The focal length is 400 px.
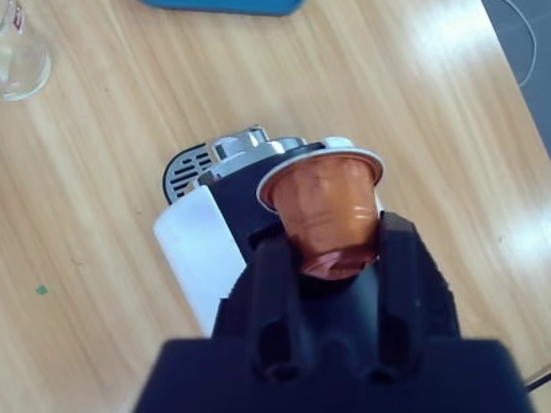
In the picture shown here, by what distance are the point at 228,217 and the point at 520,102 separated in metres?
0.438

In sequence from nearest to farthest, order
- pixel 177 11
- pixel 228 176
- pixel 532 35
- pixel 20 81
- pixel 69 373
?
pixel 228 176 < pixel 69 373 < pixel 20 81 < pixel 177 11 < pixel 532 35

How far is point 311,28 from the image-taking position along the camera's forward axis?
41.6 centimetres

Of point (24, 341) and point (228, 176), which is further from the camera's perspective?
point (24, 341)

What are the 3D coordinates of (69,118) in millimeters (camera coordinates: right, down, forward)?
(-168, -71, 367)

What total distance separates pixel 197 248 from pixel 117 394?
239mm

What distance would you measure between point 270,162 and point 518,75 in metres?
1.516

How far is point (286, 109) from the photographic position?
15.62 inches

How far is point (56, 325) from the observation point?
334 millimetres

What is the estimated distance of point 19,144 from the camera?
14.06 inches

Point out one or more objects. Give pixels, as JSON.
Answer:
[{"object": "orange coffee capsule", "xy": [323, 211]}]

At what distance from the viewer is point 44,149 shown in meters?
0.359

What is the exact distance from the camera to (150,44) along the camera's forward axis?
0.389m

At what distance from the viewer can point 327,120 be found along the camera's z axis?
1.317 feet

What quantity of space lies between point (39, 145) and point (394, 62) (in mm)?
338

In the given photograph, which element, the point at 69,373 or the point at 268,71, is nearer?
the point at 69,373

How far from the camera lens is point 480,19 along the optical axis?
0.452 meters

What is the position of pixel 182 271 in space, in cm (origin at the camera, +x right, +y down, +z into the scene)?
(-3.7, 2.6, 16.6)
